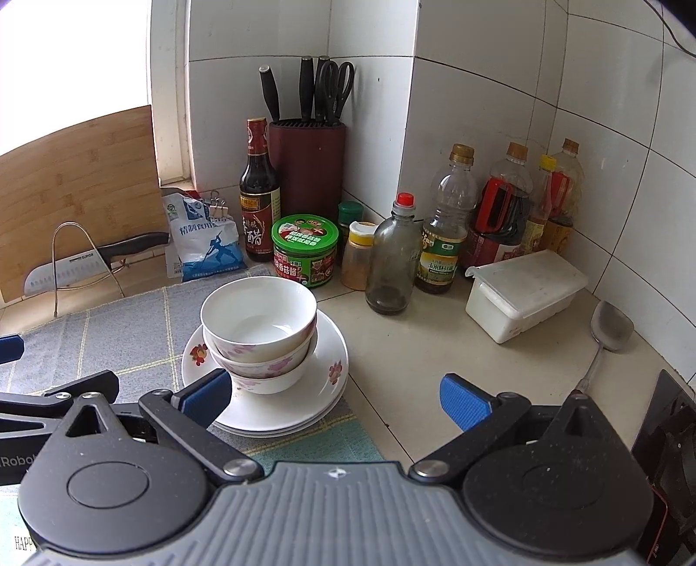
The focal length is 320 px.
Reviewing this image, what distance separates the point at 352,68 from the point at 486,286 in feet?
1.310

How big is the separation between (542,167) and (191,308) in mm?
638

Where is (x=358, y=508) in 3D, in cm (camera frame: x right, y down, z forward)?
(0.3, 3.3, 4.4)

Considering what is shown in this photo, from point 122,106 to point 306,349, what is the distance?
67.0 cm

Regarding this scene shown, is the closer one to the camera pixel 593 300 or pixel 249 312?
pixel 249 312

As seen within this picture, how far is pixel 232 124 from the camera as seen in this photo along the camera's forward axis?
0.498 meters

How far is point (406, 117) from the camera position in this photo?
376 mm

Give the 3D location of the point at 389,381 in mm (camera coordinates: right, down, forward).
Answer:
(64, 100, 381)

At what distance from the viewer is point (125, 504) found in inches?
1.42

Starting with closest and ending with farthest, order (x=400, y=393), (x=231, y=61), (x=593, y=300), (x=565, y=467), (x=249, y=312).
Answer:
(x=565, y=467) < (x=249, y=312) < (x=400, y=393) < (x=231, y=61) < (x=593, y=300)

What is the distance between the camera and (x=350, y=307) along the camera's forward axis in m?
0.482

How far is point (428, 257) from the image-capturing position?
1.578ft

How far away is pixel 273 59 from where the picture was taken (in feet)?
1.492

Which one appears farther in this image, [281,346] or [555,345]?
[555,345]

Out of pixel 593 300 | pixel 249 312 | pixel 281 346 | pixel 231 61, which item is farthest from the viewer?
pixel 593 300

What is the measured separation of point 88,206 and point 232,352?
15.78 inches

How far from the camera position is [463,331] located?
45.4 centimetres

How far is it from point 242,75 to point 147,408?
1.879ft

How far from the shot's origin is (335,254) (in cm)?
51.2

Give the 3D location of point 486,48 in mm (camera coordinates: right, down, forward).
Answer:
(231, -386, 347)

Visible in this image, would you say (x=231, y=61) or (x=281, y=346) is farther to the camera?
(x=231, y=61)

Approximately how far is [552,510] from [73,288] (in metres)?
0.626

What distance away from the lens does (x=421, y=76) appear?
1.122 ft
